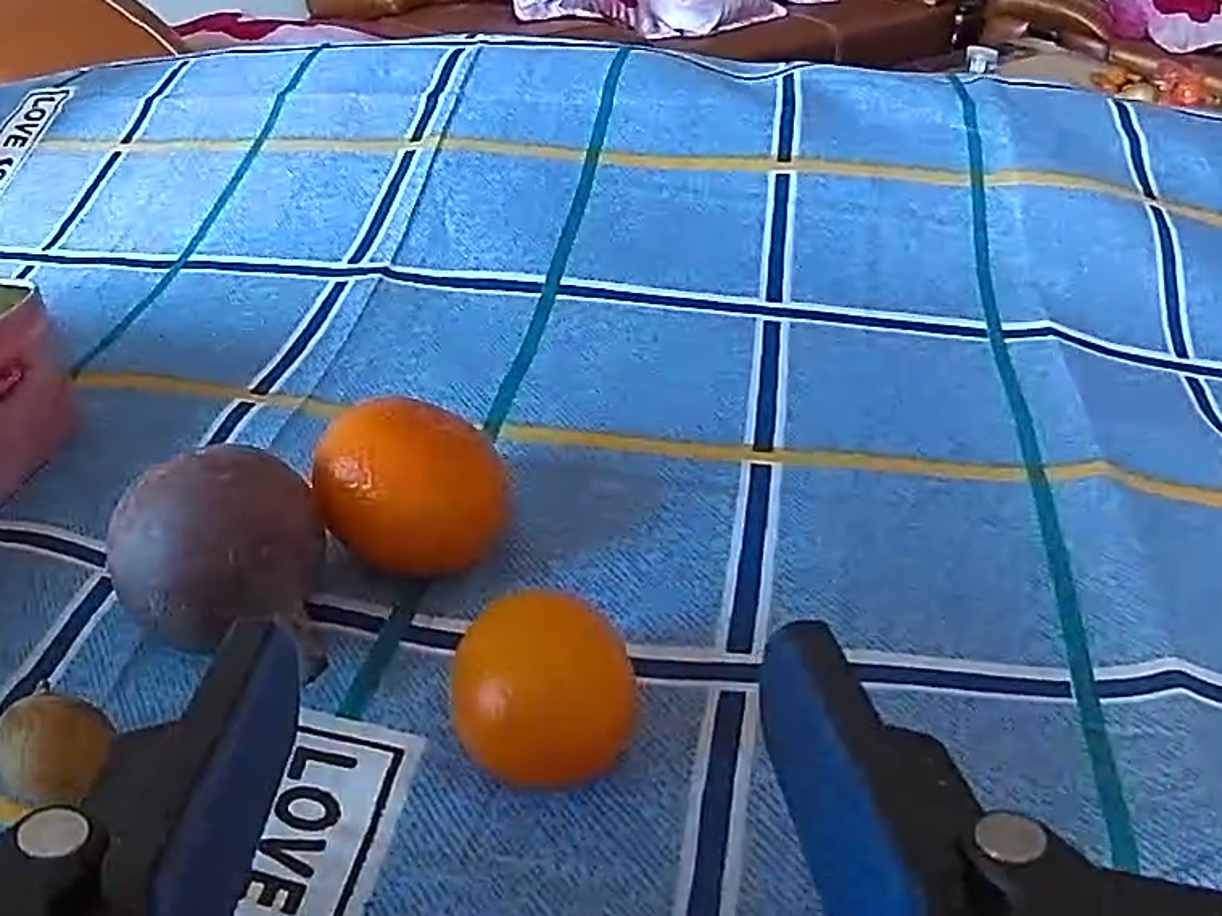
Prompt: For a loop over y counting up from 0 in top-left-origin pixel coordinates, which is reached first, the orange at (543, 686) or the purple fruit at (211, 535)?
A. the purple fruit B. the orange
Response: A. the purple fruit

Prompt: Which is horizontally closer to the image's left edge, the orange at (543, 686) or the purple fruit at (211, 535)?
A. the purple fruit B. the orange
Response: A. the purple fruit

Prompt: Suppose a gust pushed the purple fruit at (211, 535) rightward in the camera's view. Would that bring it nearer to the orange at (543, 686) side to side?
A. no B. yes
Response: B. yes

